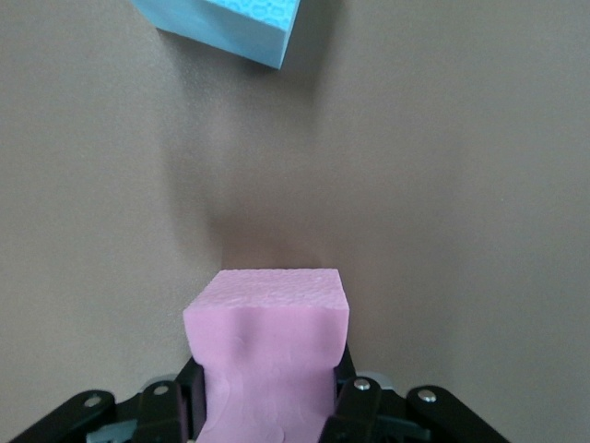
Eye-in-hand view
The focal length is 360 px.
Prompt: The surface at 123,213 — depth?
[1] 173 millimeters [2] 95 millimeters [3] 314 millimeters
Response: [1]

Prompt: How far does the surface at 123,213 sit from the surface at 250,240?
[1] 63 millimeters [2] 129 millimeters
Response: [1]

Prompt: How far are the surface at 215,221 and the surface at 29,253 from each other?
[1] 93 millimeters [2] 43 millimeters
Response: [1]

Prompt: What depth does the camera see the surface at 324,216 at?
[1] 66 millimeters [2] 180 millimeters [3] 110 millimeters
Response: [2]

